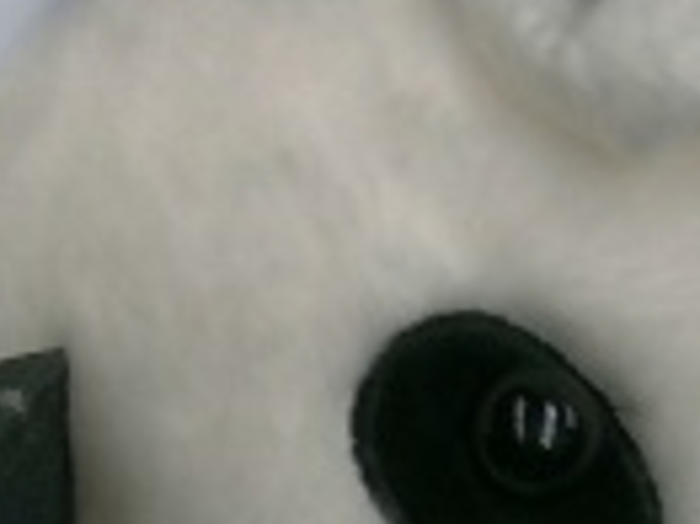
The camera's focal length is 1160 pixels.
1. From the camera, how far is point (323, 355), in centimeters? Answer in JSON.
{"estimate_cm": 9.8}
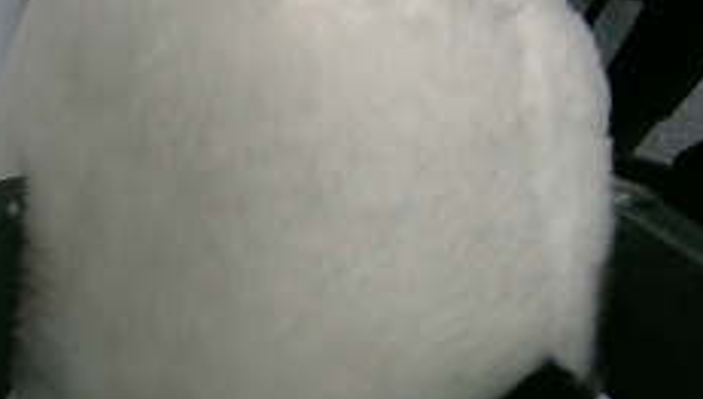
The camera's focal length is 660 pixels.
2. From the camera, how far is point (190, 351), in centimeters? Answer in JSON.
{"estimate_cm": 7.3}
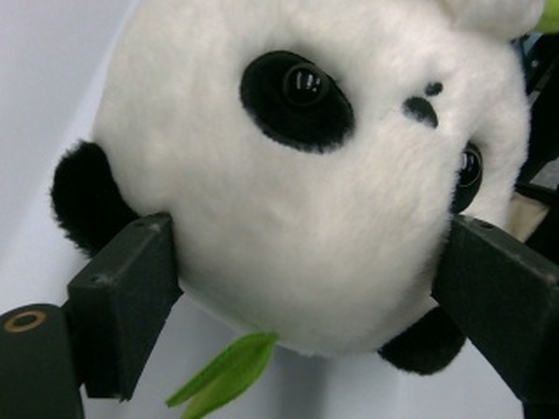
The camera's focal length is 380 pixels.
3. From the camera, how far is point (147, 213), in centimeters? Answer in JSON.
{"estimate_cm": 9.1}
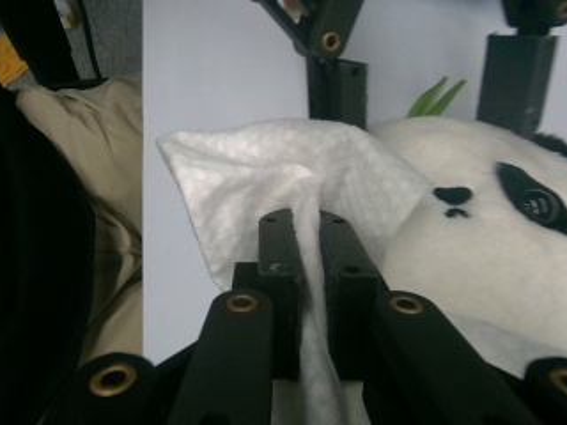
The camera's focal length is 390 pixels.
4. From the camera, how far is point (52, 372), in centimeters? Answer in JSON.
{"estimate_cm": 26.5}
